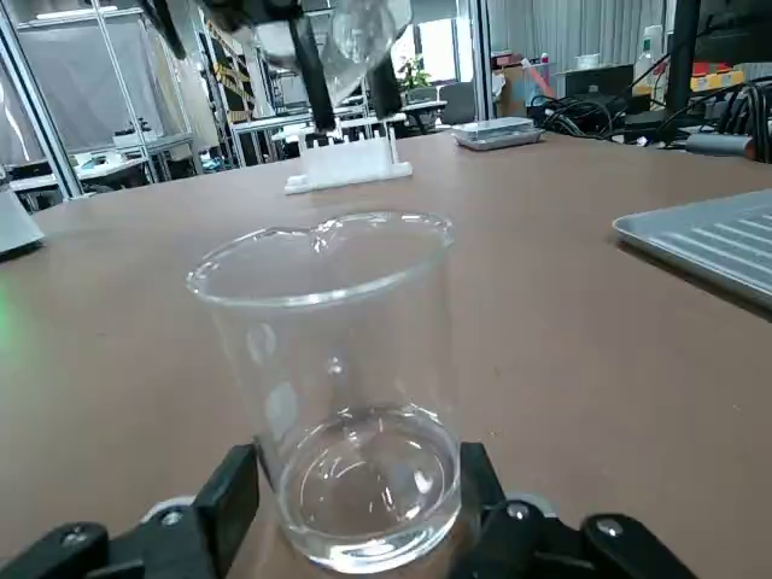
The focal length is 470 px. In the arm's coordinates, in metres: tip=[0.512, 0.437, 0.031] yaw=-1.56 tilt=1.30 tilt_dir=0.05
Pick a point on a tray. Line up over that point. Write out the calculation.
Tray: at (717, 240)
Spot straight below the gripper: (374, 516)
Offset right in the image ≈ 0.249 m
Offset up in the image ≈ 0.204 m
Image right, in the arm's axes = (cos(yaw), sin(yaw)) = (cos(-1.56), sin(-1.56)) = (0.011, -1.000)
Image up, in the arm's axes = (-sin(yaw), cos(yaw)) = (1.000, 0.011)
Move = offset right · image right + offset up · image up = 0.249 · (0.011, -1.000) + 0.204 · (1.000, 0.011) = (0.207, -0.247) m
New position = tip + move = (0.512, 0.437) + (0.207, -0.247) = (0.719, 0.190) m
Length of the move = √(0.207² + (-0.247)²) = 0.322 m
Lined up to begin with (within 0.02 m)? 0.322 ≥ 0.02, so no
